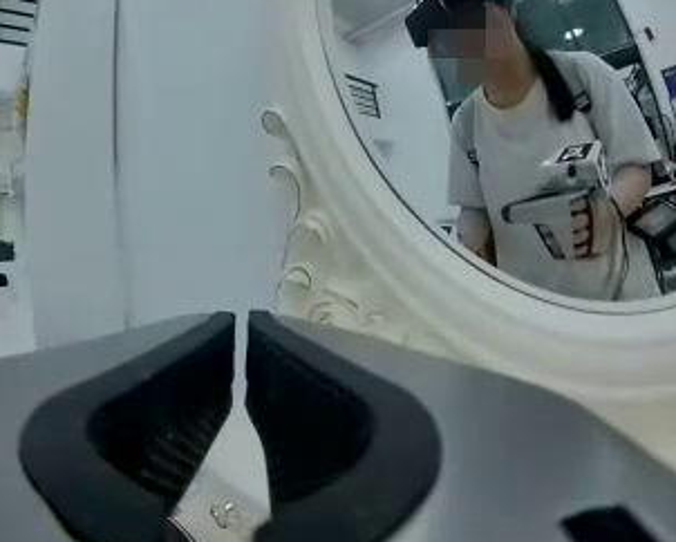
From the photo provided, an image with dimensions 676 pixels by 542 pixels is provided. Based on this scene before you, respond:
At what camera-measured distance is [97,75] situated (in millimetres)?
675

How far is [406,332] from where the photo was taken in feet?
1.009

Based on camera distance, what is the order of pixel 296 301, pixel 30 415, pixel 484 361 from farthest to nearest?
pixel 296 301 → pixel 484 361 → pixel 30 415

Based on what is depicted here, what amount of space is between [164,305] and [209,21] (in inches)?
22.62

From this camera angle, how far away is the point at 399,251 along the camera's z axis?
0.281m

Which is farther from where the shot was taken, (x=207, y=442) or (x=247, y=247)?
(x=247, y=247)

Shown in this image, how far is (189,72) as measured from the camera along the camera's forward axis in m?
0.490

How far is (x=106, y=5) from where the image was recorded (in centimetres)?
64.9

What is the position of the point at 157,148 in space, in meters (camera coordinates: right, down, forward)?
(-0.371, -0.237, 0.601)

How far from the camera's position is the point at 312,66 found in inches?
11.76

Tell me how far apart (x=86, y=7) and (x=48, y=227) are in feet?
2.253

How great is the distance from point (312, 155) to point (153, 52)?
1.920ft

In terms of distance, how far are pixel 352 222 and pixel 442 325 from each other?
0.110 meters

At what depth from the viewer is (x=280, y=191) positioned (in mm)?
360

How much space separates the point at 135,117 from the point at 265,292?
0.569 m

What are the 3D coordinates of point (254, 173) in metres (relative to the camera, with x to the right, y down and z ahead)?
(-0.112, -0.129, 0.437)

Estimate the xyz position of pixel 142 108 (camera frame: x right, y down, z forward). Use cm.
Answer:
(-44.7, -35.3, 62.3)

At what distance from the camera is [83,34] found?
61.8 centimetres

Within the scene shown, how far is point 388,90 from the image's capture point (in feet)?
1.003

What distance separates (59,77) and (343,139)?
871mm

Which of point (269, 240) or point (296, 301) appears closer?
point (296, 301)

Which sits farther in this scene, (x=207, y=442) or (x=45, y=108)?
(x=45, y=108)

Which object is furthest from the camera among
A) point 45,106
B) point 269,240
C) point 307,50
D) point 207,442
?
point 45,106
